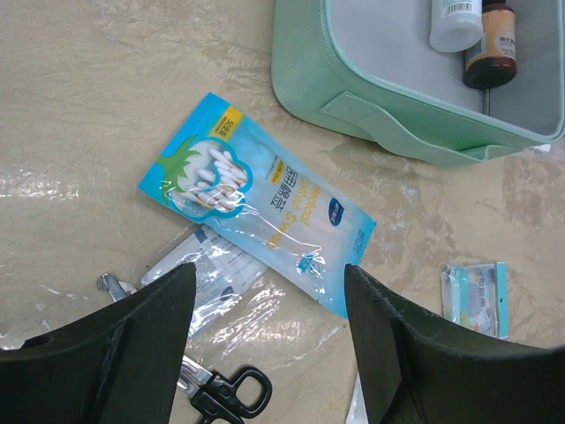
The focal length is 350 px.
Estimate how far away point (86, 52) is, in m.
0.220
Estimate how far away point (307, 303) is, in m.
0.270
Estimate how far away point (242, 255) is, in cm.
24.1
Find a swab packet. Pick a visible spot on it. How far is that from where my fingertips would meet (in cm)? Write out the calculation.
Where the fingertips would meet: at (269, 271), depth: about 14.8 cm
Swab packet: at (256, 208), depth: about 23.6 cm
Ahead = object depth - fingertip depth = 23.6 - 14.8 = 8.8 cm
Right of the fingertips: about -1.4 cm
Down from the fingertips: about -2.9 cm
Straight-line distance = sqrt(ahead^2 + right^2 + down^2) = sqrt(8.8^2 + (-1.4)^2 + (-2.9)^2) = 9.4 cm
